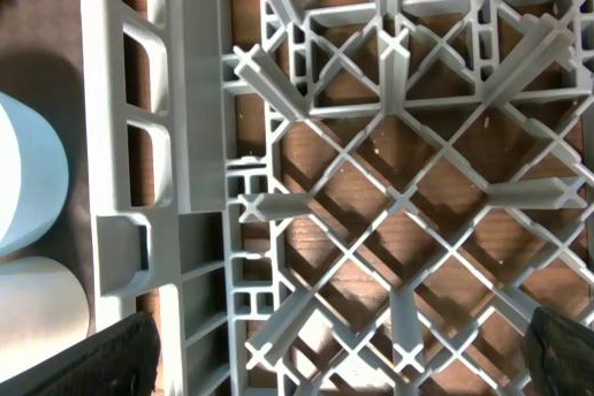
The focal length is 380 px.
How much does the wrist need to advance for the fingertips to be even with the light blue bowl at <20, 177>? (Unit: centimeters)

The fingertips would draw even with the light blue bowl at <20, 177> after a forward move of 11.4 cm.

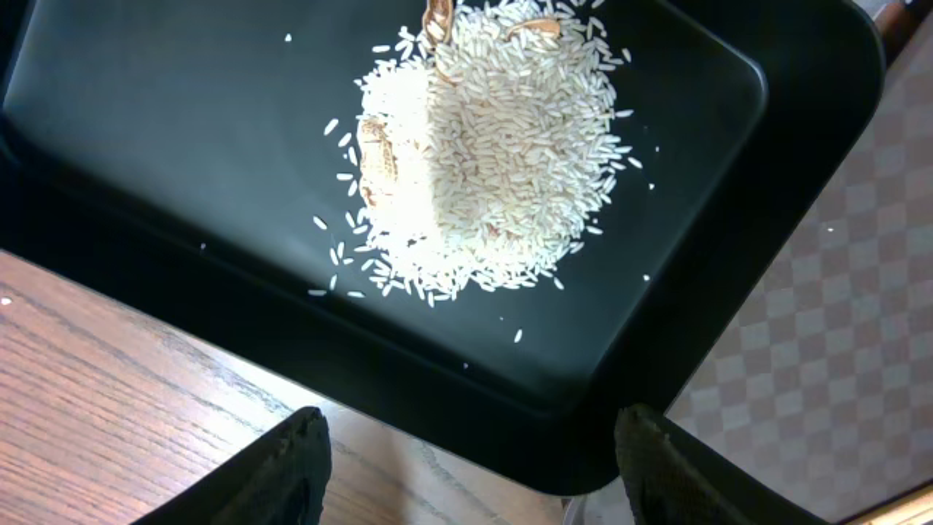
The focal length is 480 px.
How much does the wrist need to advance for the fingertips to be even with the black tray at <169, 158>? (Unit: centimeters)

The fingertips would draw even with the black tray at <169, 158> after a forward move of 10.4 cm.

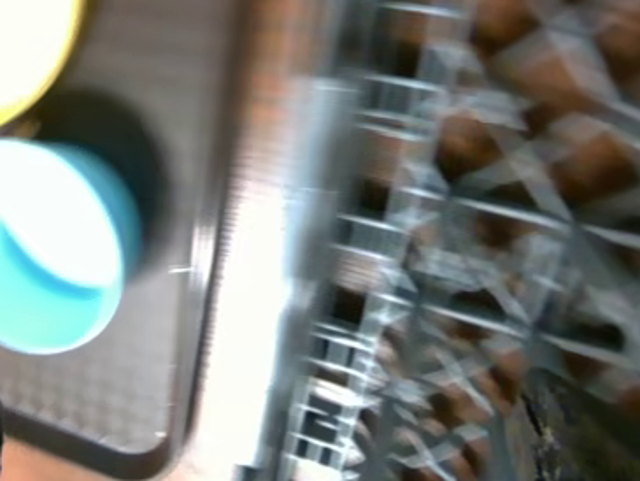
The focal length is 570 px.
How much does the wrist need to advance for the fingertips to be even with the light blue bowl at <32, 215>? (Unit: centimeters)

The fingertips would draw even with the light blue bowl at <32, 215> after a forward move of 24.7 cm.

